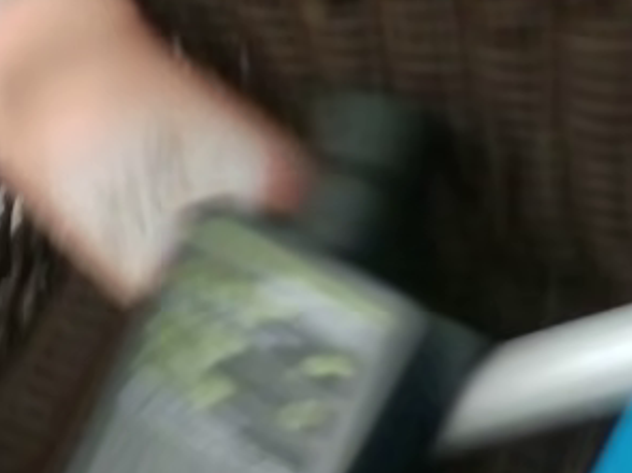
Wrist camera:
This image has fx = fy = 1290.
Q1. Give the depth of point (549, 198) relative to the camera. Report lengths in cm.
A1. 35.2

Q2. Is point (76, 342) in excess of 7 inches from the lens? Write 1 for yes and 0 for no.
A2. 1

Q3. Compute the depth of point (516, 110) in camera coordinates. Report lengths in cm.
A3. 32.7

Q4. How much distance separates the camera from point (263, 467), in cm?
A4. 30.6

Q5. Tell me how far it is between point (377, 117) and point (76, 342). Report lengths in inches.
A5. 5.6

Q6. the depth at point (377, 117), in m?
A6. 0.327

